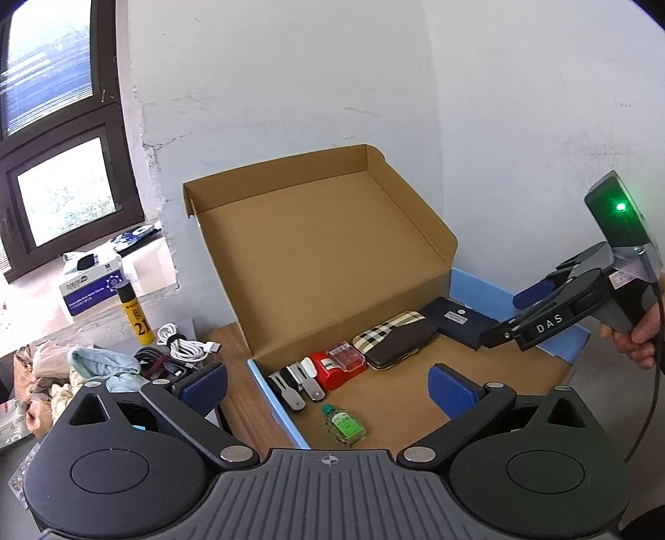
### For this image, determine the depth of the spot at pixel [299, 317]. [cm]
Looks like 36.4 cm.

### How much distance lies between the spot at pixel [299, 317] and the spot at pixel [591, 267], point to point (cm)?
Estimated: 31.1 cm.

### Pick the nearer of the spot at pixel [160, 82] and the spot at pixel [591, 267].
The spot at pixel [591, 267], I think.

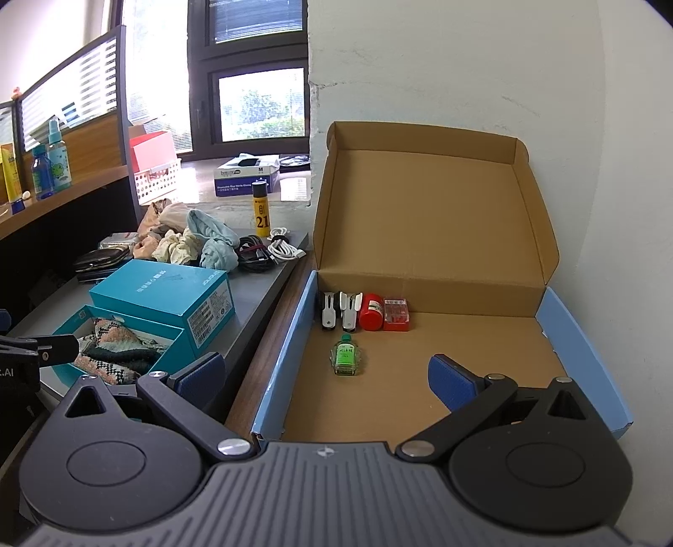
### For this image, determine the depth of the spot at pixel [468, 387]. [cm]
Looks like 9.2 cm.

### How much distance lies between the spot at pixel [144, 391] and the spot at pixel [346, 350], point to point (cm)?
Estimated: 26.3 cm.

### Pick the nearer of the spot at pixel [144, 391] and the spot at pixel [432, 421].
The spot at pixel [144, 391], I think.

